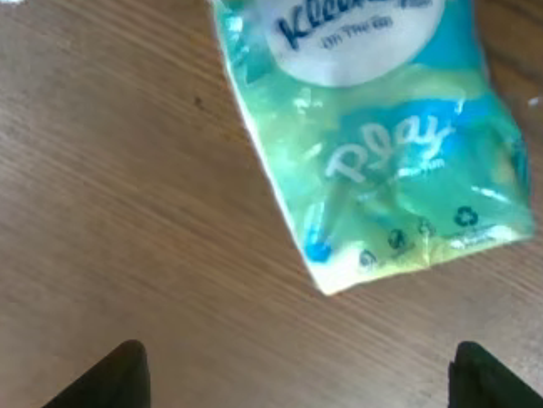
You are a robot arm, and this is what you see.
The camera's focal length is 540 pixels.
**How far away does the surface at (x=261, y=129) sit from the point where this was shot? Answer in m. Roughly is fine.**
0.11 m

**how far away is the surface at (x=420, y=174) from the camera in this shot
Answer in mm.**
109 mm

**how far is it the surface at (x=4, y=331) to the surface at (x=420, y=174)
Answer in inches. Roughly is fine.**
6 in

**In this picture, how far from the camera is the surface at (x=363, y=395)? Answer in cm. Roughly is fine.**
17 cm

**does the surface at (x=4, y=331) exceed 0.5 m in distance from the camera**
no

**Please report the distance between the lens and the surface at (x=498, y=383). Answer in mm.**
76 mm

